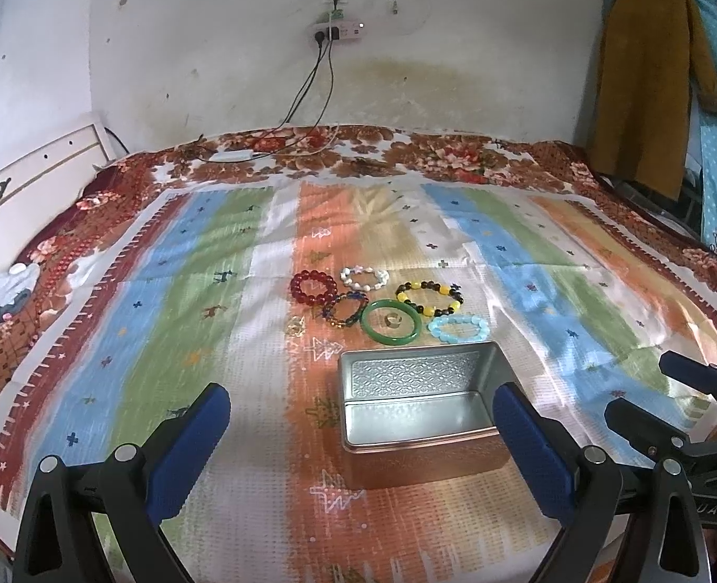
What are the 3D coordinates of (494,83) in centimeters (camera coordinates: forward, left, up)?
(99.7, -53.2, 82.1)

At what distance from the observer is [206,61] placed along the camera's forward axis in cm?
83.9

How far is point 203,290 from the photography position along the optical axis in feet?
1.40

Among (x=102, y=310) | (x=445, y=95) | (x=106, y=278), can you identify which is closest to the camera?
(x=102, y=310)

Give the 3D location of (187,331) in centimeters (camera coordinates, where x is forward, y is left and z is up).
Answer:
(35.8, 21.2, -4.9)

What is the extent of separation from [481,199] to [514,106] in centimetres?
67.5

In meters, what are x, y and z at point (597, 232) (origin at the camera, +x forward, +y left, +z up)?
(0.698, -0.654, 0.164)

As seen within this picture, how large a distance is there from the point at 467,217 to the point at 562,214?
0.36 metres

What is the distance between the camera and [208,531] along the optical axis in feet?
0.57

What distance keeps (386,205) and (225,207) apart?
363 mm

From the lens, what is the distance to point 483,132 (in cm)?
112.7

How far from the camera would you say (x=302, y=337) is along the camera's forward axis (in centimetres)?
36.5

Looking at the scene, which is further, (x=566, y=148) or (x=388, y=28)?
(x=566, y=148)

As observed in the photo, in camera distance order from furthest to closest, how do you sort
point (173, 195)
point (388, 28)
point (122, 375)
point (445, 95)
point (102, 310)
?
point (445, 95), point (388, 28), point (173, 195), point (102, 310), point (122, 375)

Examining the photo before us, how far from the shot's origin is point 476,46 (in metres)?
0.90

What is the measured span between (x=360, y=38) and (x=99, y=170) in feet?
3.40

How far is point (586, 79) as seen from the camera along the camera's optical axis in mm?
953

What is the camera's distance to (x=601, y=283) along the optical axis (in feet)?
1.63

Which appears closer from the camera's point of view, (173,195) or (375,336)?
(375,336)

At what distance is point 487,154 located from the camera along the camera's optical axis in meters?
1.03

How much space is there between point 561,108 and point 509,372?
1.43 metres

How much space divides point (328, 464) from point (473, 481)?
12.3 cm
